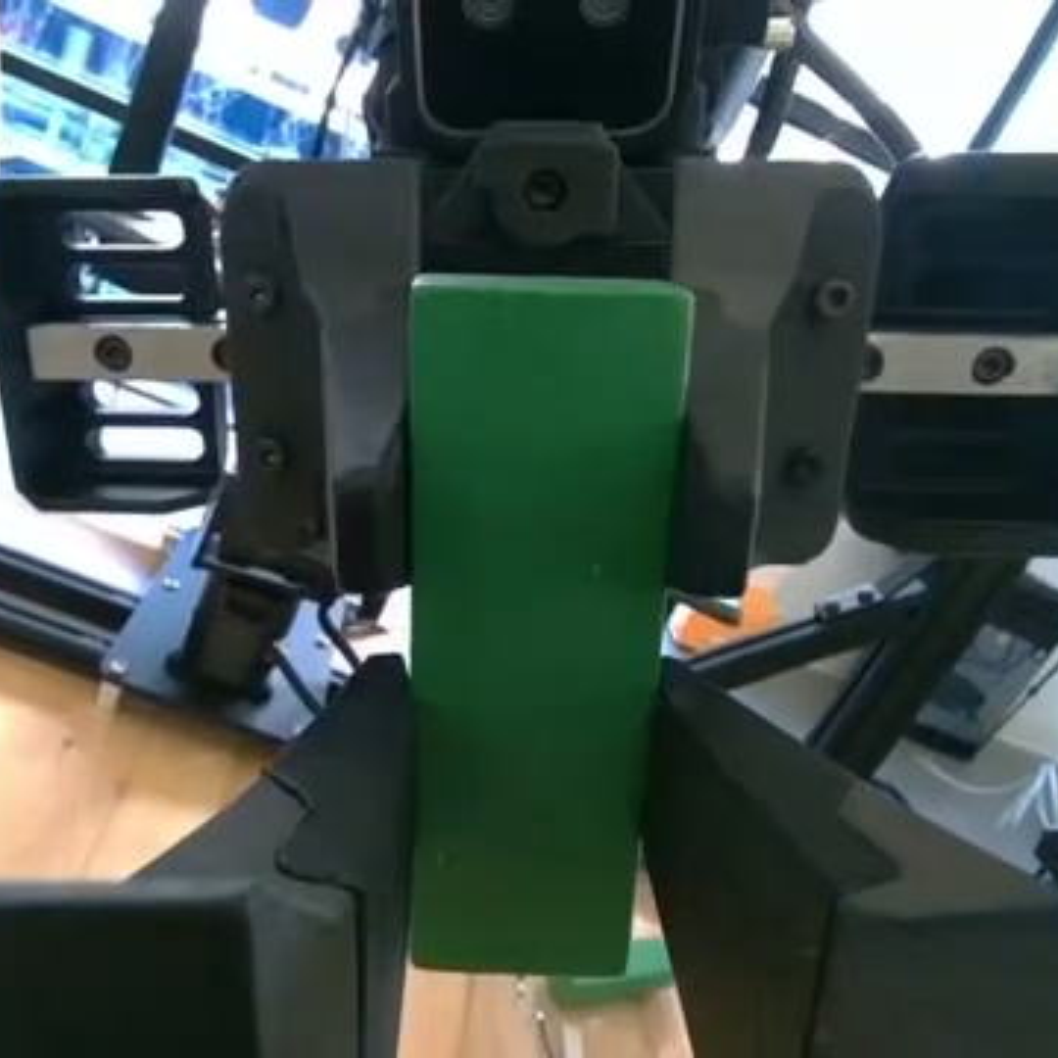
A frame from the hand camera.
Give me the range from the camera to the green block at (x=545, y=354).
1: 90 mm 2: 51 mm 3: 158 mm
Answer:
1: 90 mm
Give me the width of the green block at (x=545, y=354), please.
1: 25 mm 2: 52 mm 3: 12 mm 4: 6 mm
Answer:
1: 25 mm
